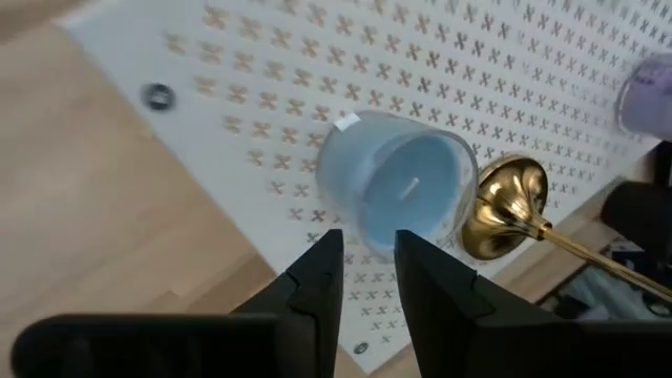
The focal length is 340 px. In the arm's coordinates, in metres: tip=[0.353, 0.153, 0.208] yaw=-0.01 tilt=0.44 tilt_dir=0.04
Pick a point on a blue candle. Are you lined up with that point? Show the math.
Blue candle: pixel (394, 189)
Spot straight below the gripper: (313, 201)
Gap right in the image ≈ 0.018 m
Gap up in the image ≈ 0.014 m
Image right, in the arm's axes = (cos(yaw), sin(yaw)) = (cos(-0.01), sin(-0.01)) = (1.000, -0.010)
Image up, in the arm's axes = (-sin(yaw), cos(yaw)) = (0.010, 1.000)
Move = gap right × image right + gap up × image up = 0.018 × (1.000, -0.010) + 0.014 × (0.010, 1.000) = (0.018, 0.014) m
Goal = tip + move = (0.353, 0.153) + (0.018, 0.014) = (0.371, 0.167) m
Length of the move = √(0.018² + 0.014²) = 0.023 m
Lined up (within 0.02 m)? 0.023 ≥ 0.02, so no
